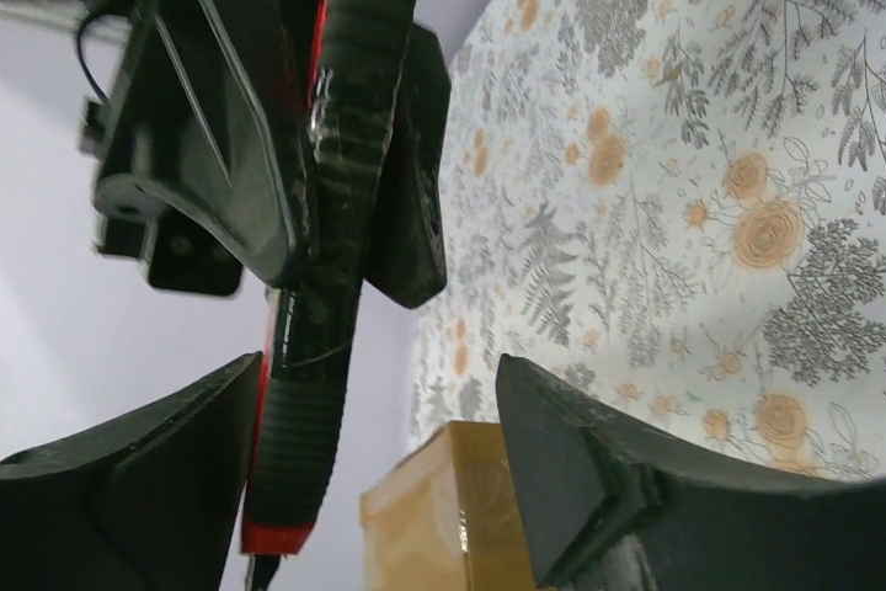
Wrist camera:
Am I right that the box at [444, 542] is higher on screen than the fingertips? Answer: no
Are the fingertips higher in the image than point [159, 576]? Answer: yes
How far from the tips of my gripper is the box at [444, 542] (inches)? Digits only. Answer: 7.5
